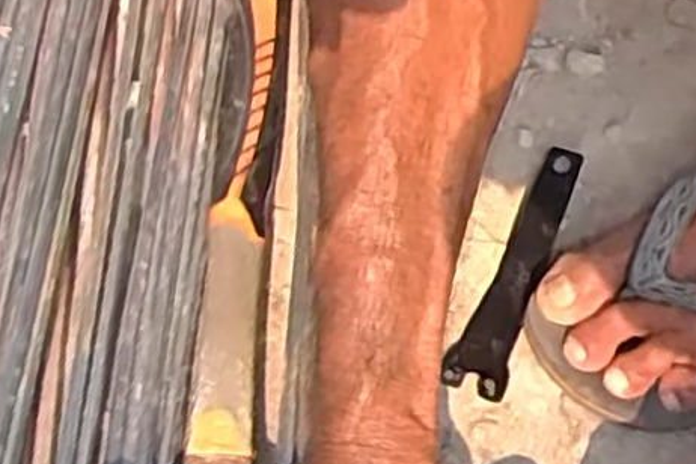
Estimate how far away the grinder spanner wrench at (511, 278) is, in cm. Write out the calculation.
Edge pixels: (567, 149), (480, 396)
Actual size across the view: about 13.1 cm
Size in the image = sqrt((567 - 480)^2 + (396 - 149)^2) = 262 px
Focal length: about 1010 px
Depth = focal length * actual size / size in the image = 1010 * 13.1 / 262 = 50.5 cm
